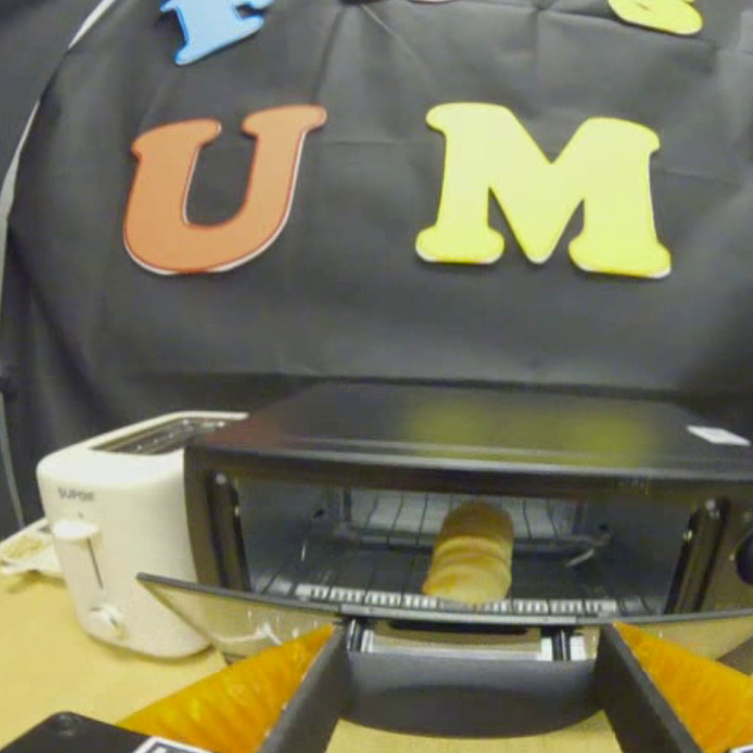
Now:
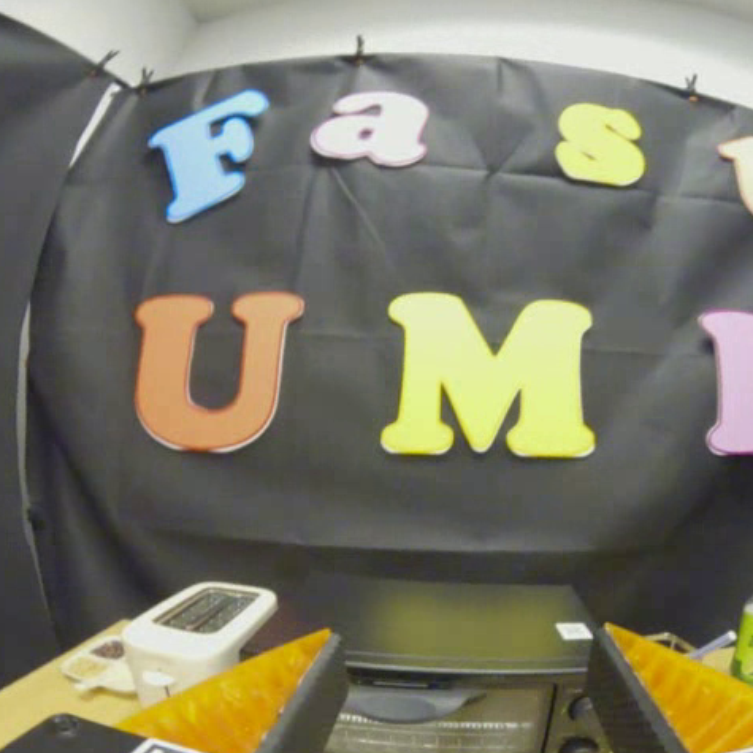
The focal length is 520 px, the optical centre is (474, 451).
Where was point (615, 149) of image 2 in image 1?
[670, 5]
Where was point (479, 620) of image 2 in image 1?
[572, 417]
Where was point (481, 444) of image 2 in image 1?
[538, 254]
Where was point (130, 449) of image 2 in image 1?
[113, 284]
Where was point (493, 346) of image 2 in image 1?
[550, 155]
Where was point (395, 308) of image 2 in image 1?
[434, 115]
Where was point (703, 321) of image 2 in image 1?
out of view
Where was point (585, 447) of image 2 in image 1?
[661, 267]
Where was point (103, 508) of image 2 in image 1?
[78, 356]
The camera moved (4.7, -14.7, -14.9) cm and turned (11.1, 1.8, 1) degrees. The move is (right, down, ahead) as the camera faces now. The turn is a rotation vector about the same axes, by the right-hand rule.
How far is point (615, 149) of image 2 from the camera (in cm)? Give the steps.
In image 1: (670, 5)
Lens distortion: too large to triangulate
Depth ≈ 90.0 cm
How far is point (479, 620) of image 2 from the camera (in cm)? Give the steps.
In image 1: (572, 417)
Lens distortion: too large to triangulate
Depth ≈ 47.2 cm
